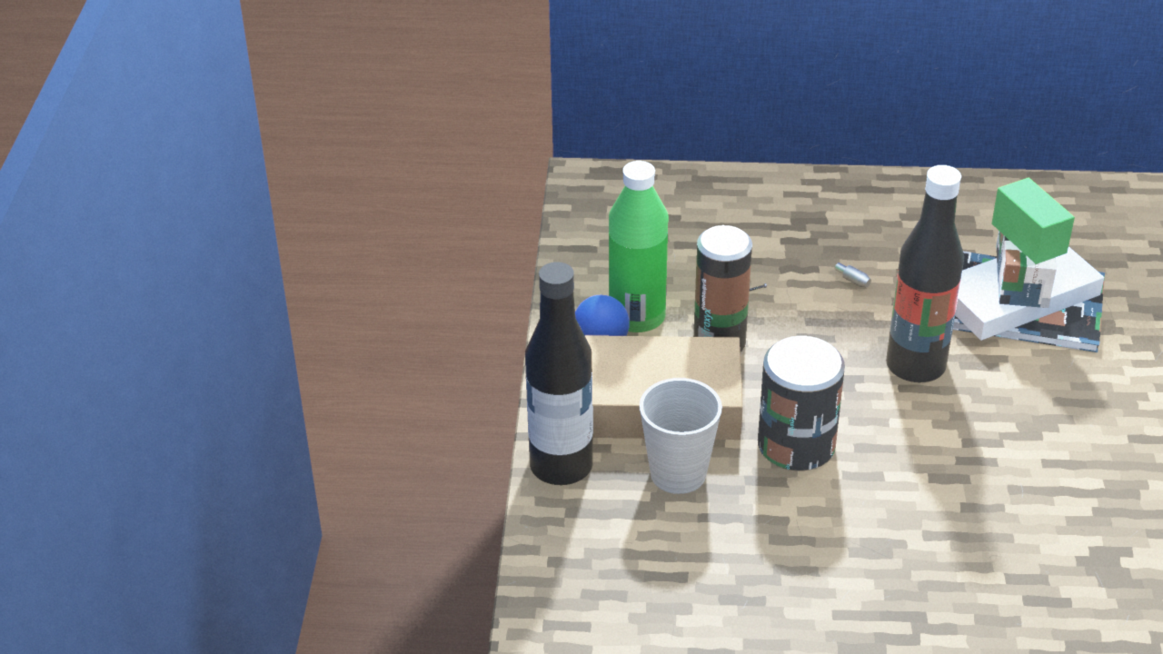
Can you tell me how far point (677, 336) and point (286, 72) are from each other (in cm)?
180.1

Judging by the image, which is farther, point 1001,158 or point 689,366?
point 1001,158

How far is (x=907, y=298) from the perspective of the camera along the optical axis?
68.10 inches

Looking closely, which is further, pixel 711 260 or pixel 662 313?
pixel 662 313

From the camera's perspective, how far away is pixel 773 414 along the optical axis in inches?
65.40

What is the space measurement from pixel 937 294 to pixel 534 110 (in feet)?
5.644

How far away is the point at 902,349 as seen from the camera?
177.0 centimetres

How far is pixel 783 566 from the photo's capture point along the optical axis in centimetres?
160.9

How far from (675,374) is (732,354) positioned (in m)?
0.063

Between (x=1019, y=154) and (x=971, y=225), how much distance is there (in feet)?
1.036

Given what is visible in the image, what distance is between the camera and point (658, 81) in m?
2.211

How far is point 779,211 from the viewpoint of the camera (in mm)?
2000

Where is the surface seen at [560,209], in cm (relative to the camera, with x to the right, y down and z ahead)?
(-2.4, -13.0, 200.7)

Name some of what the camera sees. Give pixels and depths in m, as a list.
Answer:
- bottle [559, 384]: 1.603 m

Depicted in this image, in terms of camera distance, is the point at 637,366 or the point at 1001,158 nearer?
the point at 637,366

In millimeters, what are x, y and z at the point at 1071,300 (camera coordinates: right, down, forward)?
(501, -27, 1850)

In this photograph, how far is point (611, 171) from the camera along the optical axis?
2060mm

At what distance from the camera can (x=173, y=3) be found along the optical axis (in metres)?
1.724
